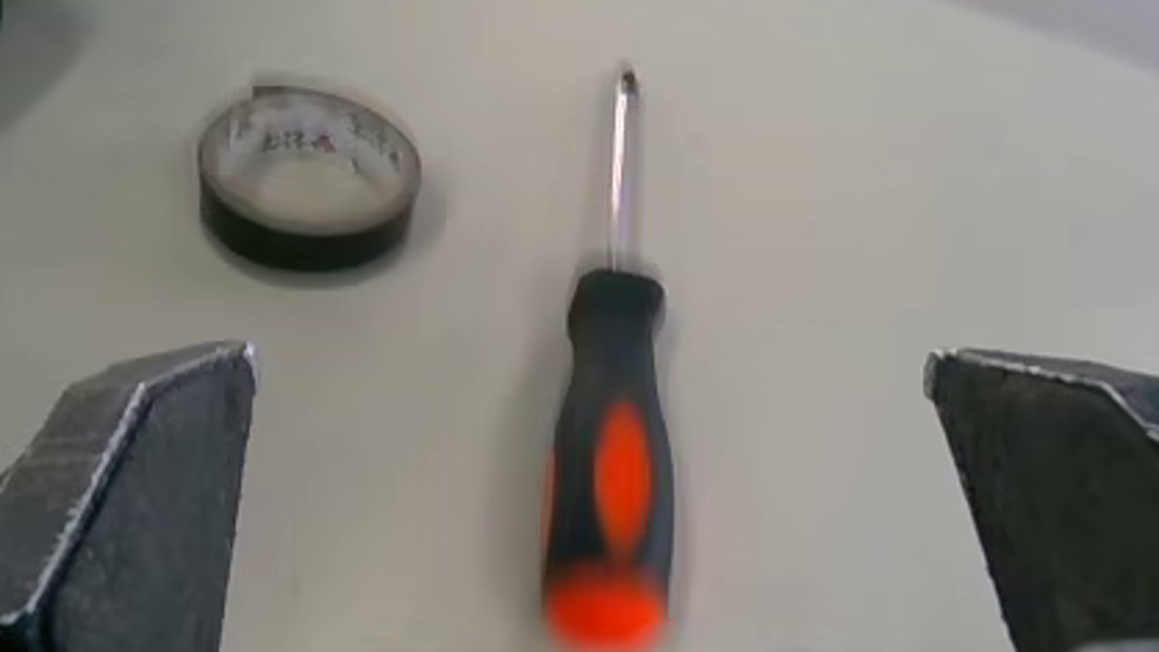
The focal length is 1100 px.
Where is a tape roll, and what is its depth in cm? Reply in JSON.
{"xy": [309, 173], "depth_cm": 25.9}
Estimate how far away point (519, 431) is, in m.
0.230
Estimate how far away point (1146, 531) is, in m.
0.072
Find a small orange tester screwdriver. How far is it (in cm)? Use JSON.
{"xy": [611, 489], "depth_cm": 20.8}
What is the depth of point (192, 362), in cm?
8.7
